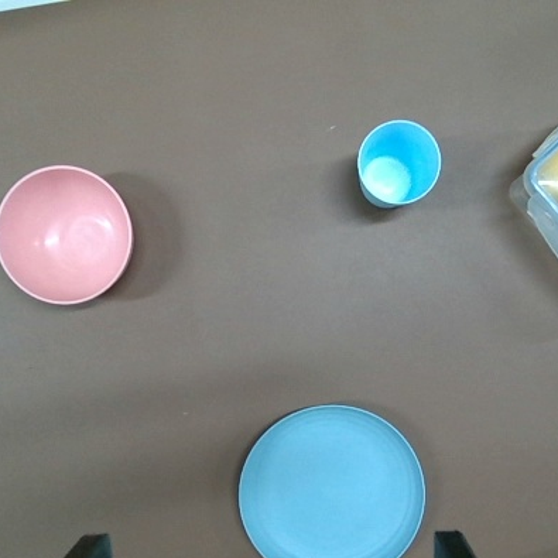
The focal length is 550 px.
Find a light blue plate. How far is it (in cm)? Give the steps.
Location: (331, 486)
Edge pixels: (239, 495), (424, 495)
Span in the image = 424 - 239 = 185 px
Physical span ≈ 20.1 cm
Distance from the camera = focal length × physical span / span in the image = 550 × 20.1 / 185 = 59.8 cm
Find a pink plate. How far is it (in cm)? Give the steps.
Location: (61, 225)
Edge pixels: (14, 186), (112, 284)
Span in the image = √((112 - 14)² + (284 - 186)²) = 139 px
Physical span ≈ 13.3 cm
Distance from the camera = focal length × physical span / span in the image = 550 × 13.3 / 139 = 52.6 cm
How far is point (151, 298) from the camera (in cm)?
59.0
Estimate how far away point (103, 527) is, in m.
0.608
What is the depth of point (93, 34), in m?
0.569
